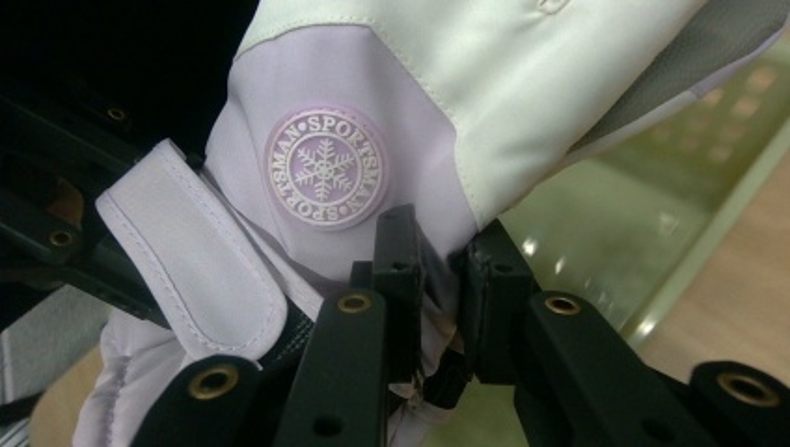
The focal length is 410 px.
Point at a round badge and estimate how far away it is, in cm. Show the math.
Pixel: (321, 168)
Opposite edges: (326, 107), (326, 226)
Size in the image = 226 - 107 = 119 px
Real size ≈ 2.7 cm
Distance = focal length · real size / size in the image = 410 · 2.7 / 119 = 9.3 cm
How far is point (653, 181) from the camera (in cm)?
23.7
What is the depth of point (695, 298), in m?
0.201
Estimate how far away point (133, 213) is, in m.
0.118
